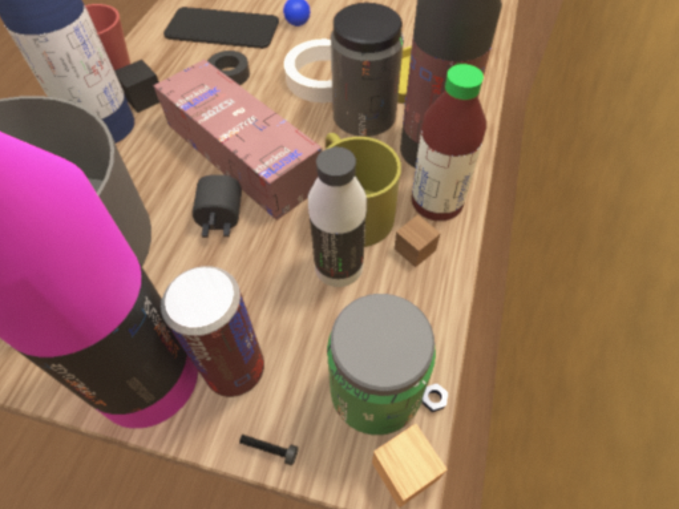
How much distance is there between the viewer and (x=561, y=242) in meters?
0.83

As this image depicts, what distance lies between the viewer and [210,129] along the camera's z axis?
0.54 m

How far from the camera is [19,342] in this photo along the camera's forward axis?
11.34 inches

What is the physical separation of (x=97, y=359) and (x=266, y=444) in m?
0.16

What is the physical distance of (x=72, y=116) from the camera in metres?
0.50

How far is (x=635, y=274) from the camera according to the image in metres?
0.51

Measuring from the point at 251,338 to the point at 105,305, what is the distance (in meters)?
0.13

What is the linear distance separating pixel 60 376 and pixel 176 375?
3.59 inches

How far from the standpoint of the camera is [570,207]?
0.82 meters

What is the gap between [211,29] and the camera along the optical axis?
732 mm

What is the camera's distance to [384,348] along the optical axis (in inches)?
13.90

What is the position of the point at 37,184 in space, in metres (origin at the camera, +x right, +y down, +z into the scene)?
(-0.141, -0.033, 0.243)

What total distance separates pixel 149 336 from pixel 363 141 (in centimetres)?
27.6

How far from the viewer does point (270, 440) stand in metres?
0.43

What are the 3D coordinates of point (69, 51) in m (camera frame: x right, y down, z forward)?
(-0.270, -0.204, 0.513)

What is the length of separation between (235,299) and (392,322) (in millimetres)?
110

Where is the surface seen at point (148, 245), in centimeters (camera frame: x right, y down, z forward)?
(-19.6, -1.0, 52.9)

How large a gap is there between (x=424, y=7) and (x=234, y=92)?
237 mm
